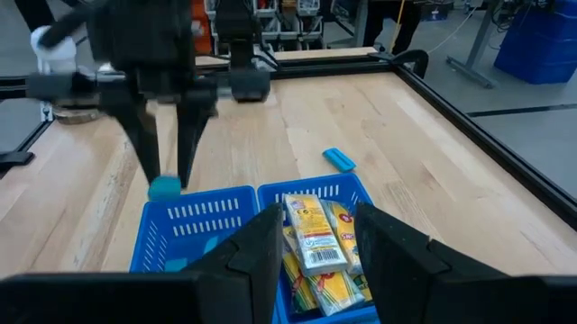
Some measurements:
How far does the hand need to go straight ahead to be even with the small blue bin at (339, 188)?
21.0 cm

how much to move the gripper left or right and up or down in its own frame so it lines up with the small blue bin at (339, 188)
4.7 cm to the right, 9.0 cm down

